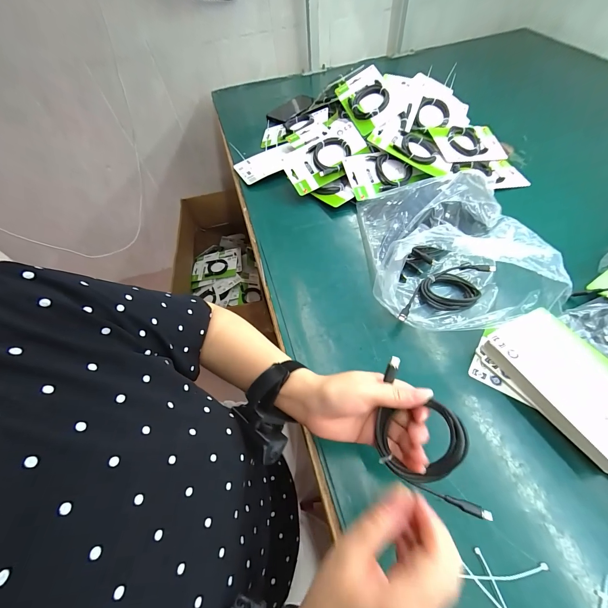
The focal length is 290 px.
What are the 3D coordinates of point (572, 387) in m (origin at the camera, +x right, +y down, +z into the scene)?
(0.313, 0.097, 0.323)

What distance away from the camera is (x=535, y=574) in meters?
0.259

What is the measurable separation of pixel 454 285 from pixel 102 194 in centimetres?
131.2

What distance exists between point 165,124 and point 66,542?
1.313 m

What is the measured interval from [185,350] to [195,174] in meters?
1.056

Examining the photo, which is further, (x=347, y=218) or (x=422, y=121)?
(x=422, y=121)

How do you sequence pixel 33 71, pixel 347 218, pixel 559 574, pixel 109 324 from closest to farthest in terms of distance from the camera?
pixel 109 324, pixel 559 574, pixel 347 218, pixel 33 71

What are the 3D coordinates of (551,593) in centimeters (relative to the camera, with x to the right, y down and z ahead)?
(22.9, 26.7, 25.1)

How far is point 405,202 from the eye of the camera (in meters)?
0.511

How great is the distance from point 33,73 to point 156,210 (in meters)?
0.507

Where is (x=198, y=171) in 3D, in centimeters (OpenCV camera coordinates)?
(-41.5, -52.5, 115.3)

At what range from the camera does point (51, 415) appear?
171mm

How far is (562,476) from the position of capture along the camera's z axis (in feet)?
1.003

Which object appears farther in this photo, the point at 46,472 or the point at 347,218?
the point at 347,218

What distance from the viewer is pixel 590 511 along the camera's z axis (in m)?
0.285

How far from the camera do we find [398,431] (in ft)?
0.907

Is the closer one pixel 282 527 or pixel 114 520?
pixel 114 520

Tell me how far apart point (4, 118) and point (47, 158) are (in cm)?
13.7

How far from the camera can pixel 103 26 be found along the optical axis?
33.30 inches

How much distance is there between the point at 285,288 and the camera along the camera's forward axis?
488mm

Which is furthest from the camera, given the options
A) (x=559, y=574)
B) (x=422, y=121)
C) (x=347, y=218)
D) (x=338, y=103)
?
(x=338, y=103)

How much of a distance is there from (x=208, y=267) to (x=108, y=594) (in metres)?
1.051

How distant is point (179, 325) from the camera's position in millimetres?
316
